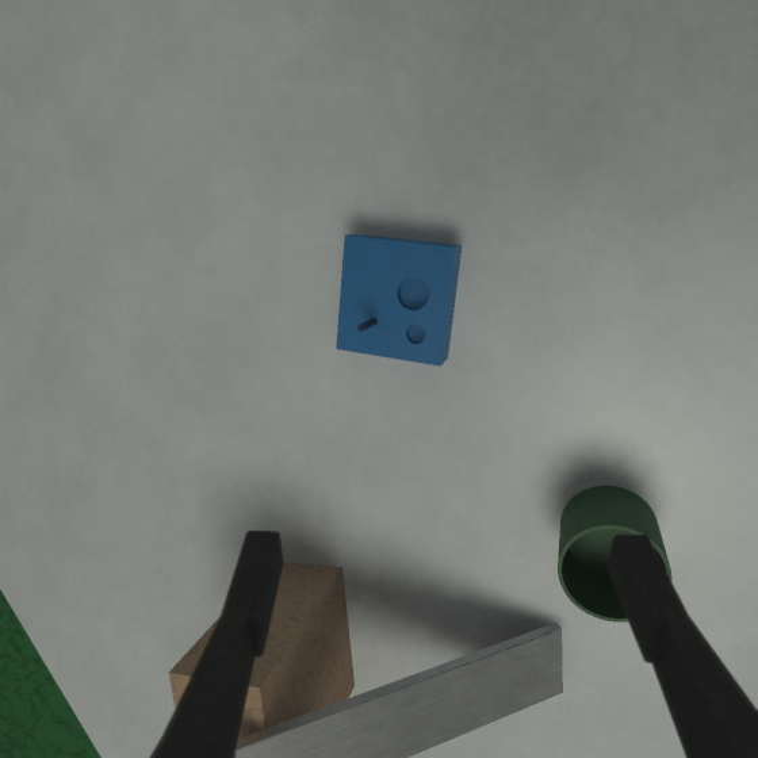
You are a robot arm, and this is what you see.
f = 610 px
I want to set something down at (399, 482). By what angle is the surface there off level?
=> About 0 deg.
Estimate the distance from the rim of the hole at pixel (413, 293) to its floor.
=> About 0.3 inches.
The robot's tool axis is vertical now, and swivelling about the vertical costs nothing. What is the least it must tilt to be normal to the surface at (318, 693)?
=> About 90 deg.
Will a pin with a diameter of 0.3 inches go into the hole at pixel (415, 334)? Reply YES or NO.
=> YES.
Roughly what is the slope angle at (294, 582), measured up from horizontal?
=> About 90 deg.
